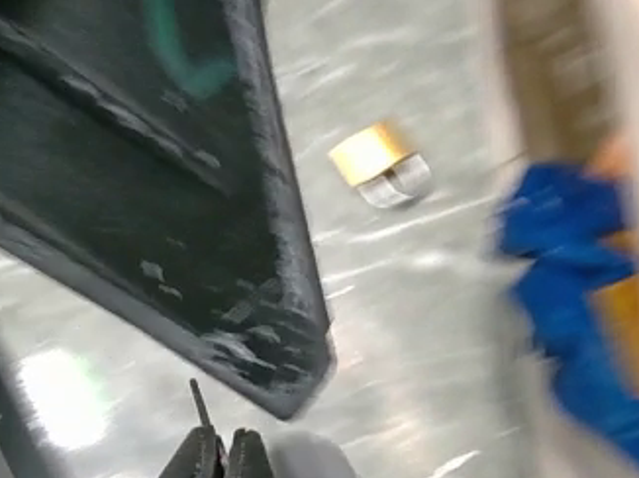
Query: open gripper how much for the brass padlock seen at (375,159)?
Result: Edge to edge, the brass padlock seen at (375,159) spans 1.7 in.
